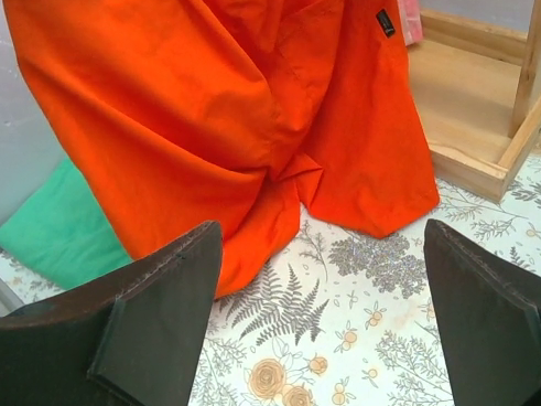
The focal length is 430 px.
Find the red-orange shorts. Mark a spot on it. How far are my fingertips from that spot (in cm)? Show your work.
Where the fingertips would meet: pixel (322, 231), depth ≈ 14.9 cm
Red-orange shorts: pixel (214, 71), depth ≈ 39.1 cm
Forward = object depth - fingertip depth = 39.1 - 14.9 = 24.2 cm
Right of the fingertips ≈ -10.0 cm
Down from the fingertips ≈ -11.4 cm
Distance = √(forward² + right² + down²) = √(24.2² + (-10.0)² + (-11.4)²) = 28.6 cm
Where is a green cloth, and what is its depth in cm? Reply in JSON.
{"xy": [60, 234], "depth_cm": 60.3}
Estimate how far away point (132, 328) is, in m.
0.082
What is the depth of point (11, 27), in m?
0.290
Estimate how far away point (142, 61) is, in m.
0.341
